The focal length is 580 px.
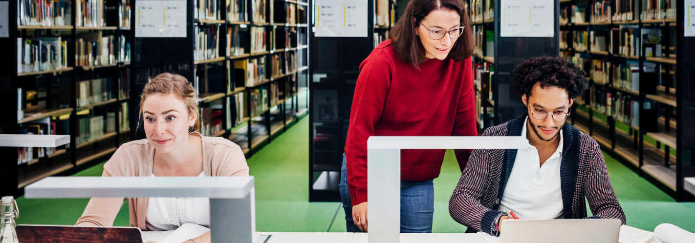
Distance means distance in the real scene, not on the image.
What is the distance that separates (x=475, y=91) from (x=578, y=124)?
1531 millimetres

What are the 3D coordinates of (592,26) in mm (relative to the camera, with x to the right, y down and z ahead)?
(2865, -1111, 6746)

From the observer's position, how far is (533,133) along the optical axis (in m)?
1.75

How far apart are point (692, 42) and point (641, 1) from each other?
116 centimetres

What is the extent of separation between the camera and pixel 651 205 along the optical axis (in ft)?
12.8

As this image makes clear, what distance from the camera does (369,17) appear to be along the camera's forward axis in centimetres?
381

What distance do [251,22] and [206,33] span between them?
1048mm

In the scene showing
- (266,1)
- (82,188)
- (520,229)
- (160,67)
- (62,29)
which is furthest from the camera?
(266,1)

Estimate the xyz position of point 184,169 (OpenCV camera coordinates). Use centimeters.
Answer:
(-49, 15, 175)

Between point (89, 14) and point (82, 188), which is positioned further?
point (89, 14)

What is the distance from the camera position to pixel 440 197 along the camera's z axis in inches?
160

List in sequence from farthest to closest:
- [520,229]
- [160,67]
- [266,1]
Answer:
[266,1] → [160,67] → [520,229]

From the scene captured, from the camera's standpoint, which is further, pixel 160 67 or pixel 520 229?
pixel 160 67

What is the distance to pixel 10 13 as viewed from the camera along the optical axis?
3.83 m

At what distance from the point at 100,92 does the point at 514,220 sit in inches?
184

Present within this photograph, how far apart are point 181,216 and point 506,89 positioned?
2.59 m

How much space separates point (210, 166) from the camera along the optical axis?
173 centimetres

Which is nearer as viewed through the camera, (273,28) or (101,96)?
(101,96)

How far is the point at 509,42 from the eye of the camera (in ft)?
11.8

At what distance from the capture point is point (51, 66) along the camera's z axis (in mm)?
4492

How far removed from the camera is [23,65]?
4.19 m

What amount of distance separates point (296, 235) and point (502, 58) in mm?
2452

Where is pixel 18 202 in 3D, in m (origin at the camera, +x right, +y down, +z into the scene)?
(-2.28, 0.57, 4.01)
